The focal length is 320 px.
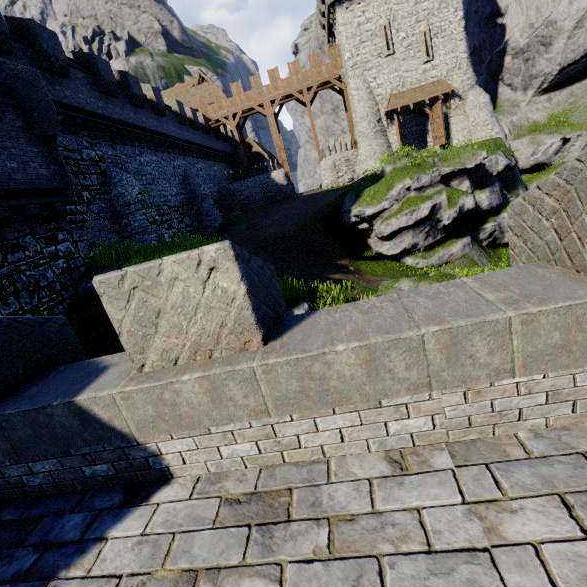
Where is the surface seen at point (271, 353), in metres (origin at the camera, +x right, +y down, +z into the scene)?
(-0.19, 0.51, 2.71)

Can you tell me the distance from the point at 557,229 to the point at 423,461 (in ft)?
7.29

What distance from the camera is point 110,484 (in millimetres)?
3237

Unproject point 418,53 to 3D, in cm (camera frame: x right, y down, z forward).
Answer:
(1067, -2052, 2758)

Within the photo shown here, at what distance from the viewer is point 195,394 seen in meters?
2.75

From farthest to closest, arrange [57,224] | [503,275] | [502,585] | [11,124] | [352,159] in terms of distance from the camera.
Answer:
[352,159] → [57,224] → [11,124] → [503,275] → [502,585]

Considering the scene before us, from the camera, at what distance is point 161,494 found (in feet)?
9.75

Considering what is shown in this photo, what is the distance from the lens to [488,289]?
2.73 metres

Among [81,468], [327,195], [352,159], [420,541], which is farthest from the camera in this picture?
[352,159]

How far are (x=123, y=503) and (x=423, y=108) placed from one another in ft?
113

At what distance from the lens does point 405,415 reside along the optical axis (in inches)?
103

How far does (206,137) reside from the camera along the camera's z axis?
33.7 m

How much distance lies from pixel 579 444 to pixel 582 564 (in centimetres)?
90

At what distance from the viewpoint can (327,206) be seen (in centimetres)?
2209

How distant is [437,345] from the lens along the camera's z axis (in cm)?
239

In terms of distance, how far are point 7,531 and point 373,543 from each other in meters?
3.50

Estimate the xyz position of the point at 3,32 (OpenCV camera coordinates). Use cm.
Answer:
(-1109, -997, 1224)

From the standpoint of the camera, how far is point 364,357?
8.14 feet

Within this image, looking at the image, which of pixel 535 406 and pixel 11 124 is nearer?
pixel 535 406

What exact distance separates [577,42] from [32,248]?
41842mm

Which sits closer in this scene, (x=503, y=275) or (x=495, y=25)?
(x=503, y=275)

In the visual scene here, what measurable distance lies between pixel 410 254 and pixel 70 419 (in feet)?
62.7

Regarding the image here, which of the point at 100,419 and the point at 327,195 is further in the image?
the point at 327,195
